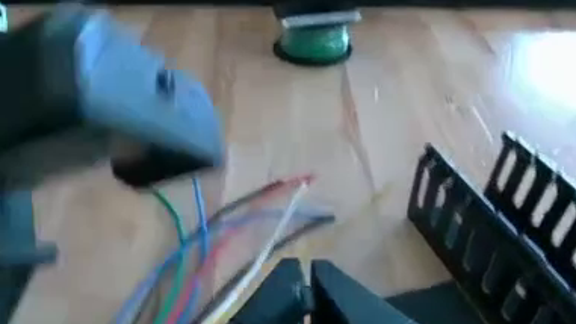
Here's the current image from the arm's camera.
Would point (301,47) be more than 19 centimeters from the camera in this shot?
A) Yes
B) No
A
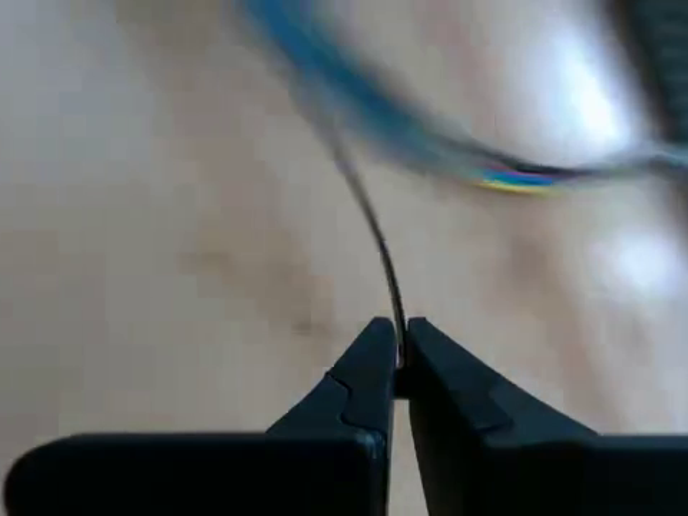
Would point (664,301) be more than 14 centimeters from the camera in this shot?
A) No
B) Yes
B
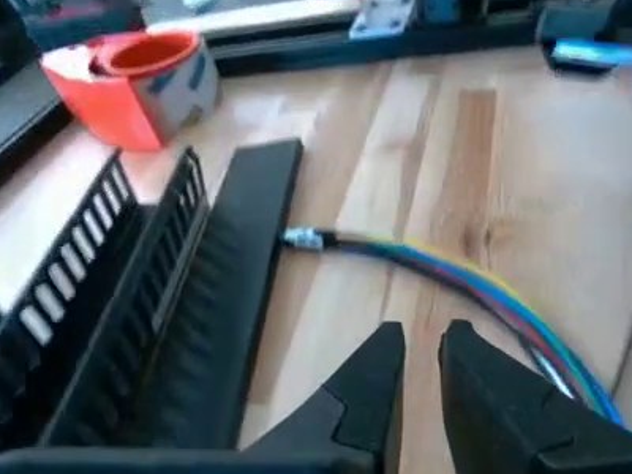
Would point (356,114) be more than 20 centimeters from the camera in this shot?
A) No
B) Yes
B
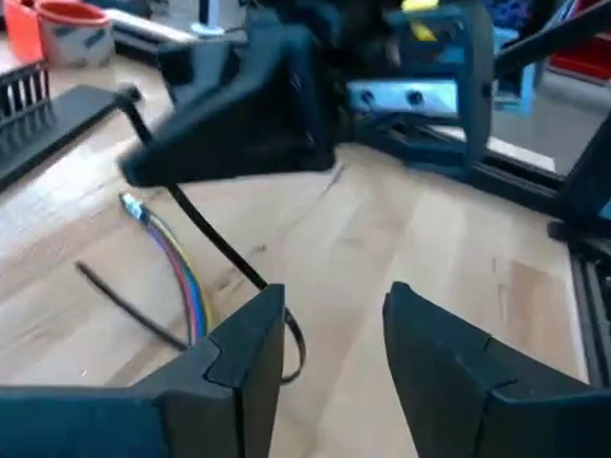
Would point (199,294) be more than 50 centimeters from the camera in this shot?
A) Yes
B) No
B
